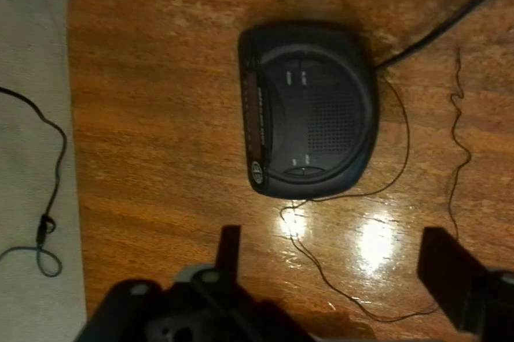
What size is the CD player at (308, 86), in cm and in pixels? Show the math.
True span ~ 13.1 cm
Endpoints: (304, 20), (317, 198)
Apparent span = sqrt((317 - 304)**2 + (198 - 20)**2) = 178 px
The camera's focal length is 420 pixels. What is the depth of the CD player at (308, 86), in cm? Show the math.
Depth = focal length * true span / apparent span = 420 * 13.1 / 178 = 30.9 cm
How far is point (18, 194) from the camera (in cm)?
140.6
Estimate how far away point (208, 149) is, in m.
0.387
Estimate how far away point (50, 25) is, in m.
1.165
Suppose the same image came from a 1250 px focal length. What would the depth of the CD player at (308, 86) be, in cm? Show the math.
Depth = focal length * true span / apparent span = 1250 * 13.1 / 178 = 92.0 cm
